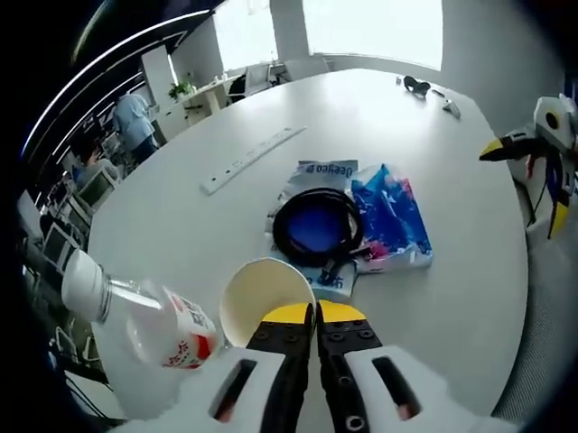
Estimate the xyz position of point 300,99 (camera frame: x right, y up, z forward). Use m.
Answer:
(-0.029, 0.477, 0.639)

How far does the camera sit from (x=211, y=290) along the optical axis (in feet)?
0.681

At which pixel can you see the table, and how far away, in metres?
[388,117], 0.465 metres

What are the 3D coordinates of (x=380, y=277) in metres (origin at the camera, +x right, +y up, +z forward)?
(0.082, -0.063, 0.198)

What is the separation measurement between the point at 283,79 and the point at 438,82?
210.2 centimetres

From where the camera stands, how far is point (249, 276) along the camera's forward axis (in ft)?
0.457

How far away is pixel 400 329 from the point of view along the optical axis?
15.7 centimetres

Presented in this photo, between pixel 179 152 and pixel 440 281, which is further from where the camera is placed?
pixel 179 152

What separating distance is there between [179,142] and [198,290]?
2.086 feet

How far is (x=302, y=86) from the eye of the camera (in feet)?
2.714

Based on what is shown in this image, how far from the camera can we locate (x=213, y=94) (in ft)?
8.536

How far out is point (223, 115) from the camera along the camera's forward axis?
659 mm

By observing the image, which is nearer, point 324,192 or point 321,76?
point 324,192

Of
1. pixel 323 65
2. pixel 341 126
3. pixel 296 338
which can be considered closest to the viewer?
pixel 296 338

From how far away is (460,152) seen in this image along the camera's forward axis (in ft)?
1.121

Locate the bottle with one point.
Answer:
(150, 317)

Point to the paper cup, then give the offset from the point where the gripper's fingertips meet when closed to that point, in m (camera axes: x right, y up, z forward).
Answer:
(265, 296), offset (-0.030, -0.006, 0.010)

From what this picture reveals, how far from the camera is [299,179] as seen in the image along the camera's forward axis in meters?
0.296

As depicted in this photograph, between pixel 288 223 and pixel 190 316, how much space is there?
0.164 m

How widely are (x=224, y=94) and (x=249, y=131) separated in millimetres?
2942
